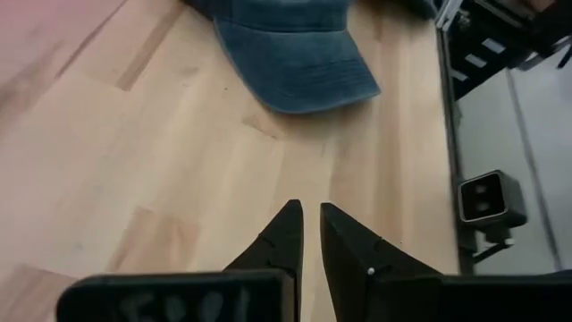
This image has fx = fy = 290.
what depth is pixel (189, 92) at
Measure in centimetres. A rough figure will do. Just the number.
=> 24
Which has more distance from the camera: pixel (405, 245) or pixel (100, 72)?
=> pixel (405, 245)
Taking depth into account, what's the distance between pixel (100, 72) and pixel (559, 143), in centimetres? A rough figure will do. Just the number.
=> 298
Which is further into the scene, pixel (320, 271) or pixel (424, 46)?
=> pixel (424, 46)
